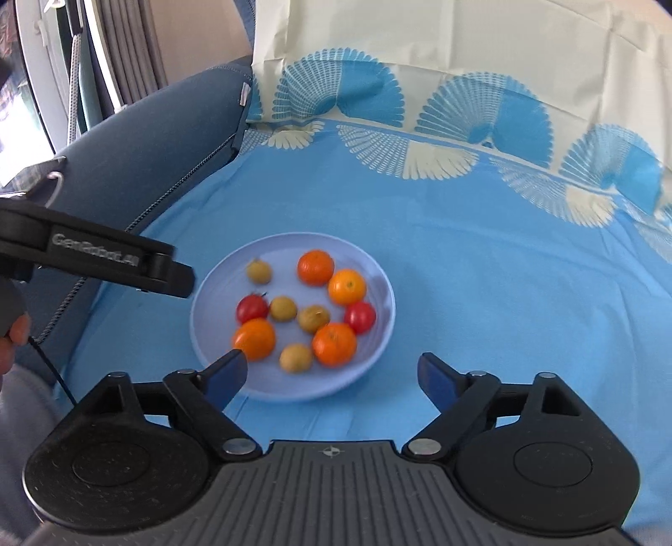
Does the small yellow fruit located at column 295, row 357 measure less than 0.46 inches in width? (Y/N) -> N
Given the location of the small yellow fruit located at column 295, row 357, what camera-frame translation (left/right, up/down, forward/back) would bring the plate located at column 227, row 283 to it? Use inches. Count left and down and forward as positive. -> (-3.2, 2.4, -2.5)
